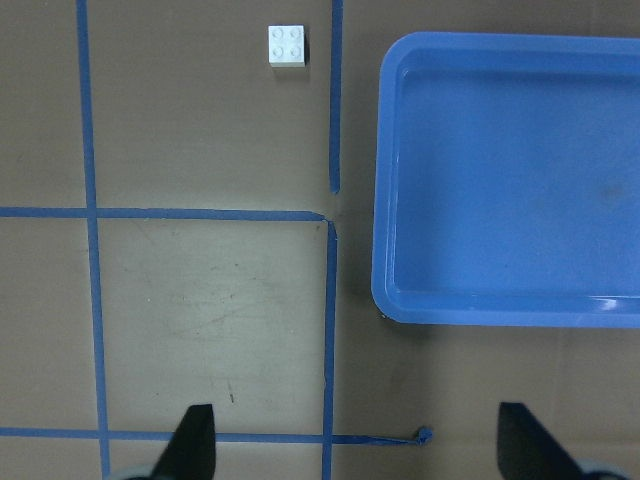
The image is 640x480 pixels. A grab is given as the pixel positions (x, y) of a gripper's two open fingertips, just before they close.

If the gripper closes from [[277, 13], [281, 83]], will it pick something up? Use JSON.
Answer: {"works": true}

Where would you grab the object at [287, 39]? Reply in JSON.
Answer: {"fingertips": [[259, 49], [316, 48]]}

